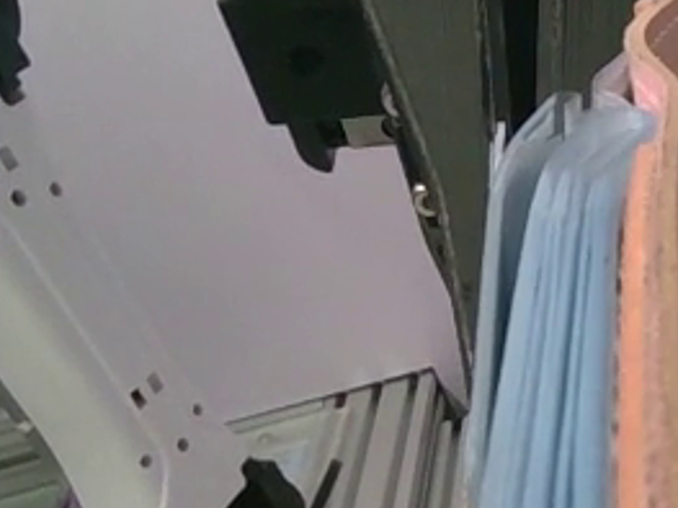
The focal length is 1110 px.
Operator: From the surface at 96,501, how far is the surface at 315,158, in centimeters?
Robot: 31.5 cm
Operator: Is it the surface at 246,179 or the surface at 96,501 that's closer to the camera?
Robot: the surface at 96,501
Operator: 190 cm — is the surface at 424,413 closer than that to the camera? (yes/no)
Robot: yes
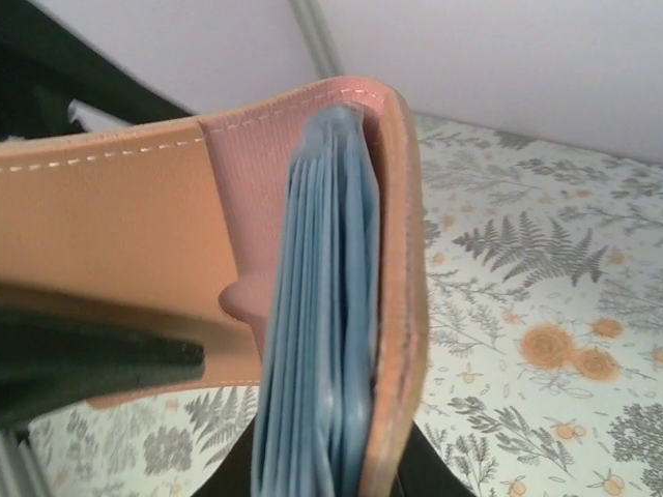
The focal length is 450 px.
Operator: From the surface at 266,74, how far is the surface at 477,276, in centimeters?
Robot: 44.9 cm
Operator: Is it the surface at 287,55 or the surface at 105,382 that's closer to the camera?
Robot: the surface at 105,382
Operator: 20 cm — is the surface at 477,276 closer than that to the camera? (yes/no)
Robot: no
